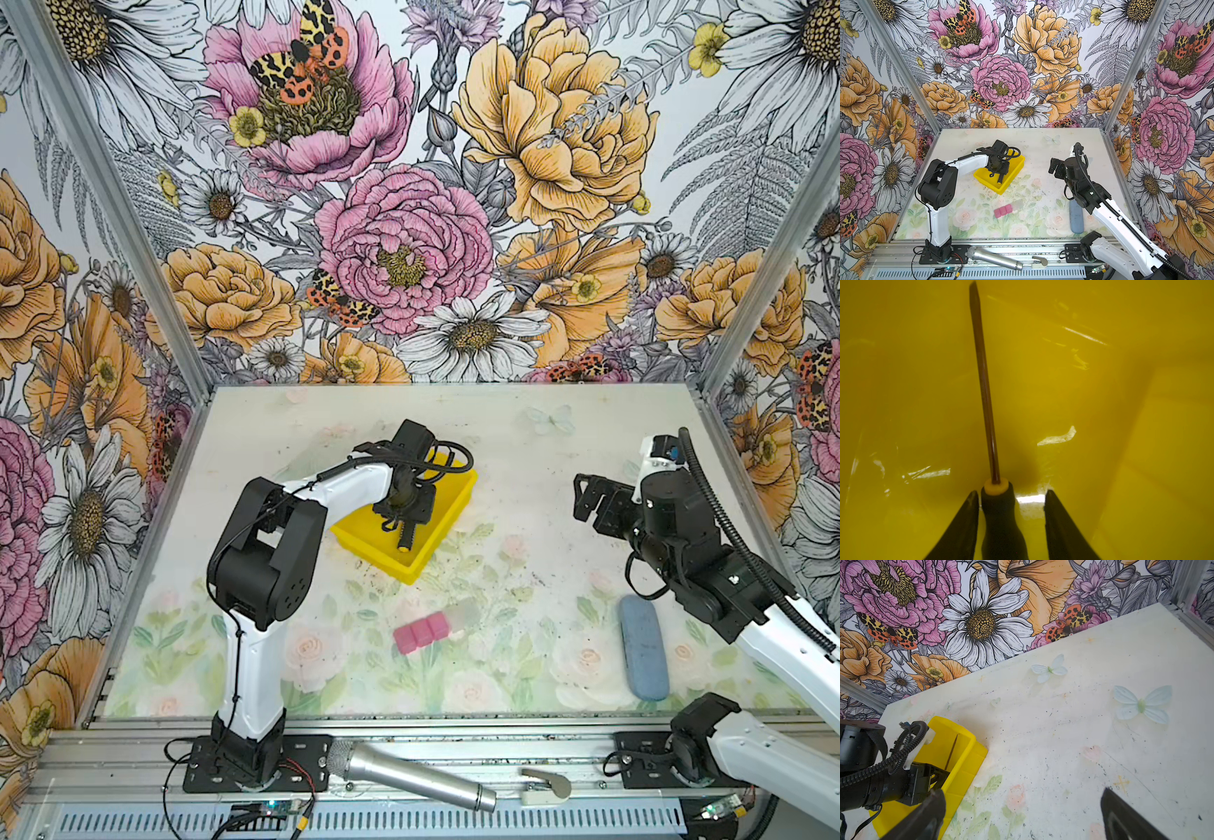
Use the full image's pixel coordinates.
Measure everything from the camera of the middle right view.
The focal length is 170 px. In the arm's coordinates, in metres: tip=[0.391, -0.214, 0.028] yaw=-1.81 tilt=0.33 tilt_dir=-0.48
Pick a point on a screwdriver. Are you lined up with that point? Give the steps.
Screwdriver: pixel (984, 387)
Going straight down, the gripper lands at: (1014, 502)
Gap right in the image ≈ -0.015 m
Gap up in the image ≈ 0.061 m
Image right, in the arm's axes = (cos(yaw), sin(yaw)) = (cos(-1.81), sin(-1.81)) = (-0.237, -0.972)
Image up, in the arm's axes = (-sin(yaw), cos(yaw)) = (0.972, -0.237)
Move = gap right · image right + gap up · image up = -0.015 · (-0.237, -0.972) + 0.061 · (0.972, -0.237) = (0.063, 0.000) m
Goal = tip + move = (0.391, -0.214) + (0.063, 0.000) = (0.454, -0.214) m
Length of the move = √(0.063² + 0.000²) = 0.063 m
Lined up (within 0.02 m)? 0.063 ≥ 0.02, so no
